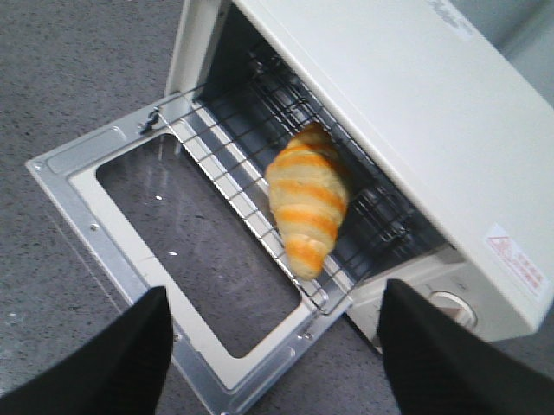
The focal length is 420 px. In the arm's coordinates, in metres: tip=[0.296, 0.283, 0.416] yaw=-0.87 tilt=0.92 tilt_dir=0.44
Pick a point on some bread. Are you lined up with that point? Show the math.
Bread: pixel (305, 199)
Spot straight below the gripper: (169, 404)
Error right in the picture ≈ 0.083 m
Error up in the picture ≈ 0.145 m
Picture right, in the arm's axes = (cos(yaw), sin(yaw)) = (cos(-0.87), sin(-0.87)) = (0.645, -0.764)
Picture up, in the arm's axes = (-sin(yaw), cos(yaw)) = (0.764, 0.645)
Move = error right × picture right + error up × picture up = 0.083 × (0.645, -0.764) + 0.145 × (0.764, 0.645) = (0.164, 0.030) m
Target = tip + move = (0.296, 0.283) + (0.164, 0.030) = (0.460, 0.313) m
Distance to move = √(0.164² + 0.030²) = 0.167 m
Lined up (within 0.02 m)? 0.167 ≥ 0.02, so no
